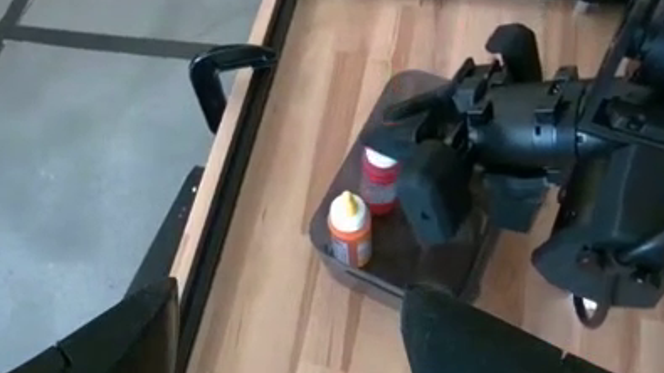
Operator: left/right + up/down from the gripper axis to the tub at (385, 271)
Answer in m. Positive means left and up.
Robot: (-0.106, -0.155)
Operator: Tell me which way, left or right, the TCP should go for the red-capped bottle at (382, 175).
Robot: right
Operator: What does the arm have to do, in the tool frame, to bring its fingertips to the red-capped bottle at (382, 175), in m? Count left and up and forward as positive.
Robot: (-0.098, -0.070, 0.347)
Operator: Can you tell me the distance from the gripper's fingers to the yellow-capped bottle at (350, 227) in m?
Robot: 0.337
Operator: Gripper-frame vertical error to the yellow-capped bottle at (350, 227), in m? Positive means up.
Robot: -0.104
